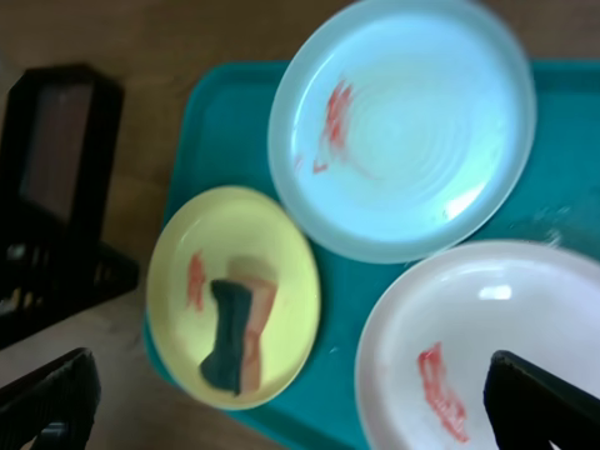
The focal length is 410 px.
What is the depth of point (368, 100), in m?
0.31
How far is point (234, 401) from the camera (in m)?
0.33
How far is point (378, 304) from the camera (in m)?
0.28
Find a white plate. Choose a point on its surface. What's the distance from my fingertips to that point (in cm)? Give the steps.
Where the fingertips would meet: pixel (289, 372), depth ~ 9.5 cm
White plate: pixel (403, 118), depth ~ 29.5 cm
Forward = object depth - fingertip depth = 29.5 - 9.5 = 20.0 cm
Right of the fingertips ~ 8.2 cm
Down from the fingertips ~ -11.1 cm
Total distance = sqrt(forward**2 + right**2 + down**2) = sqrt(20.0**2 + 8.2**2 + (-11.1)**2) = 24.3 cm
